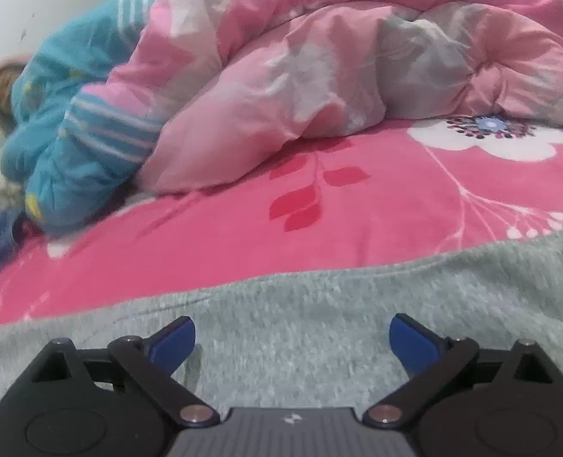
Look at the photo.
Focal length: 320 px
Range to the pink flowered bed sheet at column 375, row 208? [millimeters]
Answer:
258 mm
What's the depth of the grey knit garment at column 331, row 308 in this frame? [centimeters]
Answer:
15.4 cm
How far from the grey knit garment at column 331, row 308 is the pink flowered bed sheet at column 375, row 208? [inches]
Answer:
5.1 in
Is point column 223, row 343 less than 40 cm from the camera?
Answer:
Yes
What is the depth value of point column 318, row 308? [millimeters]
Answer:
156 mm
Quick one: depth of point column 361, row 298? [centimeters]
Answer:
15.4 cm
